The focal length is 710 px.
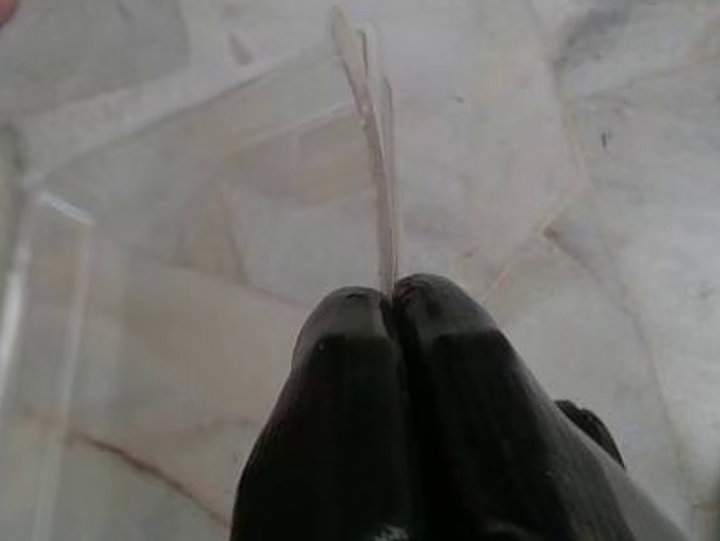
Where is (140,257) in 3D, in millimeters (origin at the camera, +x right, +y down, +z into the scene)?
(-225, -14, 722)

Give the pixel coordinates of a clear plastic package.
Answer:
(208, 213)

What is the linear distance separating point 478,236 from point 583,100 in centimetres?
16.1

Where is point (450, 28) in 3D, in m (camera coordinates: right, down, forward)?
(0.088, -0.235, 0.687)

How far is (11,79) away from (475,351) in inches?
31.66

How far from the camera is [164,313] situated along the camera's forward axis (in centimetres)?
71.1

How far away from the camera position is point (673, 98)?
25.96 inches

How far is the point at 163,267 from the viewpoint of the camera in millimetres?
722

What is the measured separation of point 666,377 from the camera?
0.63 meters

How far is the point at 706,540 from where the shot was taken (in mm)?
618

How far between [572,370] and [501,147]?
0.706 feet

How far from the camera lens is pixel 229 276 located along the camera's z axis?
70.3 cm

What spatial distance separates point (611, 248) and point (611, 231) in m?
0.02

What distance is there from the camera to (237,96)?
715 mm

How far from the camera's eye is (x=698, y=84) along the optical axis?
65.8cm
